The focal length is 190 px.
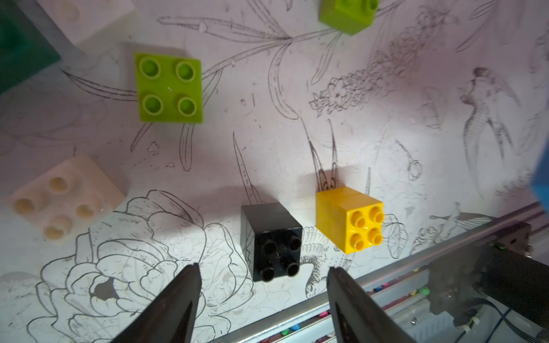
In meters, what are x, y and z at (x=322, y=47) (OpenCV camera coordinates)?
(0.042, -0.084, 0.143)

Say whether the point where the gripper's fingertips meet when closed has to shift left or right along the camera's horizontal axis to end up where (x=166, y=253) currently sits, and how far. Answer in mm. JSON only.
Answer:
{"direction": "left", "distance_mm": 70}

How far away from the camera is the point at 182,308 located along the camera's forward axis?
0.237ft

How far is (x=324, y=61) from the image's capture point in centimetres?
14.6

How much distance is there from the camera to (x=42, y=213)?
9.3 cm

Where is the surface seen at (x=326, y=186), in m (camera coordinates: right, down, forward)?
(0.052, 0.014, 0.169)

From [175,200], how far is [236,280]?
0.263 ft

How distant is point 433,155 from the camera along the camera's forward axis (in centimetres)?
20.5

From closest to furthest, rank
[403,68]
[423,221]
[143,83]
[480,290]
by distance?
[143,83] < [403,68] < [423,221] < [480,290]

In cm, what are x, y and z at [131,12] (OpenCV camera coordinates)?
(-6.4, -7.0, 9.1)

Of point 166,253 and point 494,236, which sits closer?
point 166,253

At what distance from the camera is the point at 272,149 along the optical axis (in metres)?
0.146

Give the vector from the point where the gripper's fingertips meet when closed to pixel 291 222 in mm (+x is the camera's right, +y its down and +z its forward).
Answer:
(16, -19, 27)

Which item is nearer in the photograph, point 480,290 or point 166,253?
point 166,253

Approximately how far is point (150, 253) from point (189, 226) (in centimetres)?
3.0

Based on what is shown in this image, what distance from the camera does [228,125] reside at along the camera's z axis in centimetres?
13.3

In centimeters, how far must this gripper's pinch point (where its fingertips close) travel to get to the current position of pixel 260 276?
2.1

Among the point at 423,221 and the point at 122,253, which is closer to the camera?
the point at 122,253

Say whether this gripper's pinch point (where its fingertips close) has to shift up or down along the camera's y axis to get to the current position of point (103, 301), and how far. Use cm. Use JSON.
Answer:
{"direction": "down", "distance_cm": 3.3}

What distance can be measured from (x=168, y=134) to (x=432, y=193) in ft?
0.888

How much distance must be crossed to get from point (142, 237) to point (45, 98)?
89mm

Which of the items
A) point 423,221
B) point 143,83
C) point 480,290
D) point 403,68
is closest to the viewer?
point 143,83

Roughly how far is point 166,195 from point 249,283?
0.317ft

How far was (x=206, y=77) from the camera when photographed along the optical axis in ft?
0.402

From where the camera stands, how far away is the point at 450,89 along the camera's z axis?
194mm

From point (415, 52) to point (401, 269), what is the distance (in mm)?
213

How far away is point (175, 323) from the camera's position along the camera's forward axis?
0.221 ft
